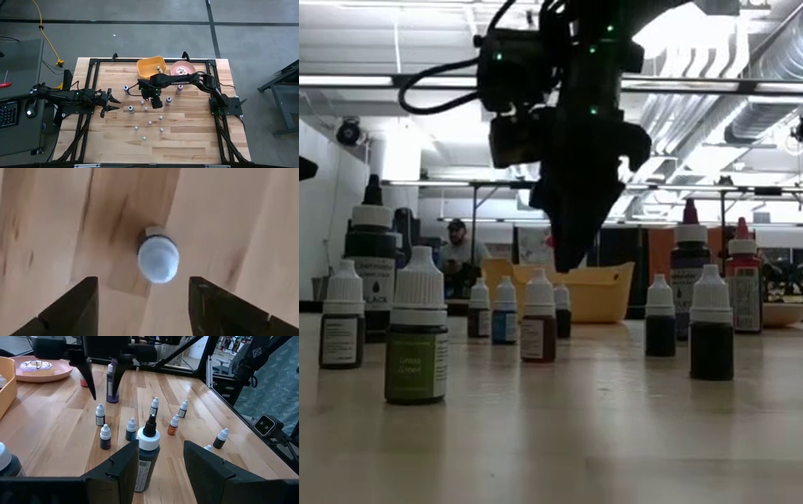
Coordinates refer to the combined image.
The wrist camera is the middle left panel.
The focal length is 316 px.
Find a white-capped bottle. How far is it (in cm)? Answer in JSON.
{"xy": [159, 256], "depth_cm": 12.5}
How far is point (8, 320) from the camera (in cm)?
17.8
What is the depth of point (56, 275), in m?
0.17
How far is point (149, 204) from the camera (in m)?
0.16
